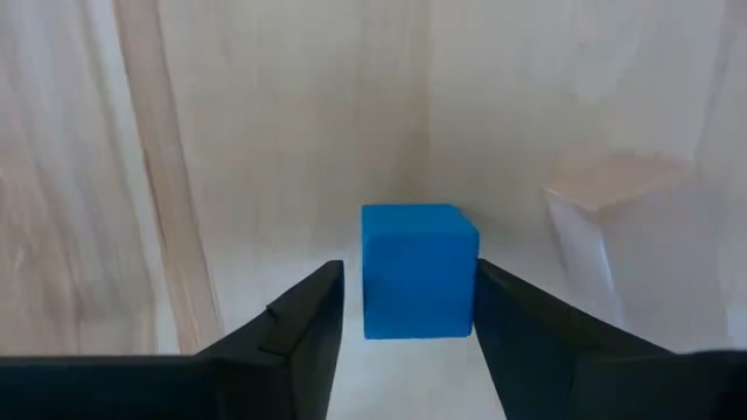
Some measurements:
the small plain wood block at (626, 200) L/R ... Right
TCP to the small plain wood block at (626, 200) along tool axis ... 2.6 cm
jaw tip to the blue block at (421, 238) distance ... 2.1 cm
